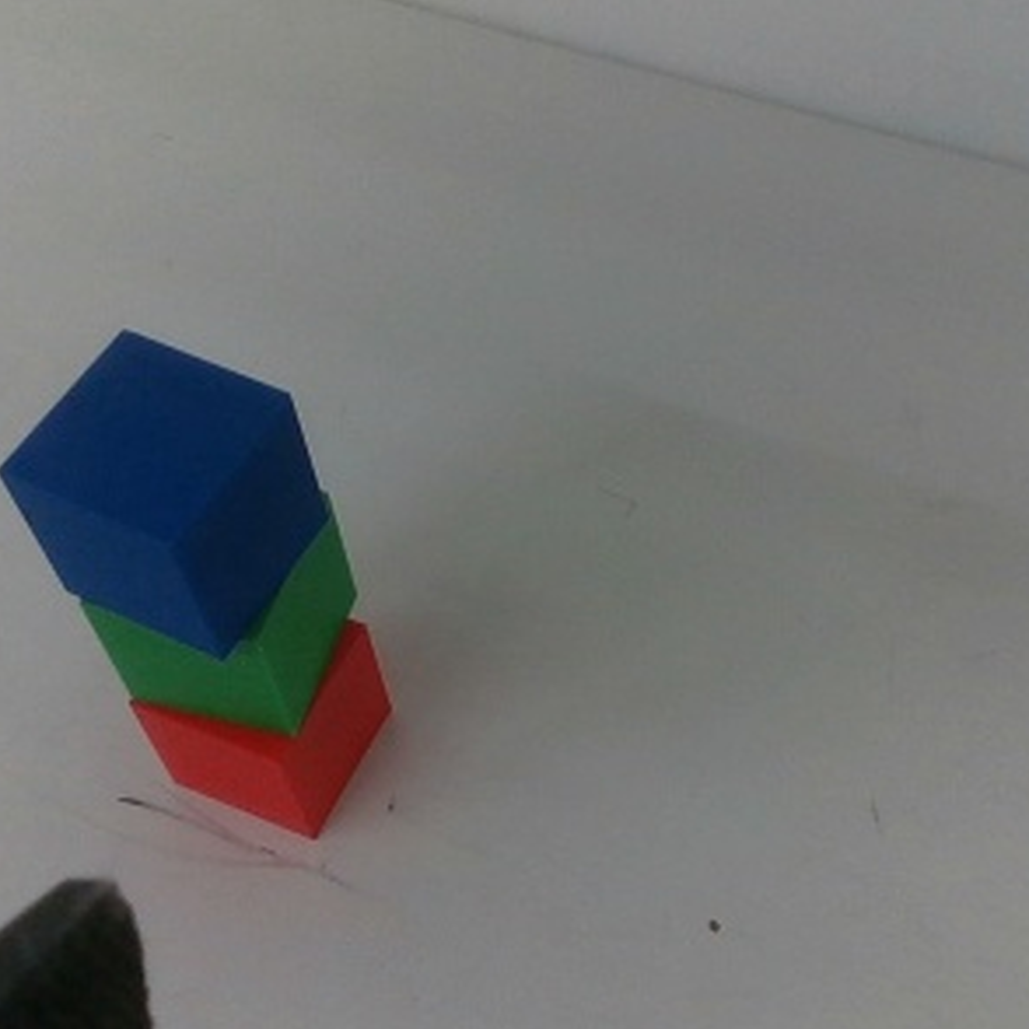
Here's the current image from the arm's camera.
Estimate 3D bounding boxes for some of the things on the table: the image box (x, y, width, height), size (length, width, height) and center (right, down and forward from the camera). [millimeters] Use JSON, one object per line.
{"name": "red cube", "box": [133, 620, 259, 216], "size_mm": [69, 40, 49], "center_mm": [-68, 73, 464]}

